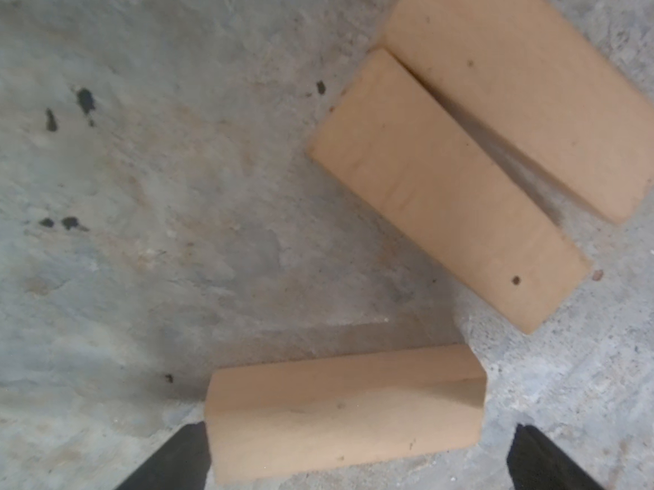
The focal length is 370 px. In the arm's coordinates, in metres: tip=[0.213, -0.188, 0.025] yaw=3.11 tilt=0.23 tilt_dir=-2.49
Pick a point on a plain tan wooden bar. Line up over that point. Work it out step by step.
Plain tan wooden bar: at (470, 29)
Spot straight below the gripper: (353, 426)
Offset right in the picture ≈ 0.023 m
Offset up in the picture ≈ 0.090 m
Picture right, in the arm's axes = (cos(yaw), sin(yaw)) = (cos(3.11), sin(3.11)) = (-1.000, 0.032)
Picture up, in the arm's axes = (-sin(yaw), cos(yaw)) = (-0.032, -1.000)
Move = offset right × picture right + offset up × picture up = 0.023 × (-1.000, 0.032) + 0.090 × (-0.032, -1.000) = (-0.026, -0.089) m
Goal = tip + move = (0.213, -0.188) + (-0.026, -0.089) = (0.187, -0.277) m
Length of the move = √((-0.026)² + (-0.089)²) = 0.093 m
Lined up already (within 0.02 m)? 0.093 ≥ 0.02, so no
